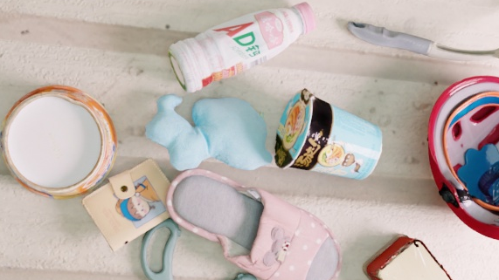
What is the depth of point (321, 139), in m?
1.02
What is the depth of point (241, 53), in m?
1.02
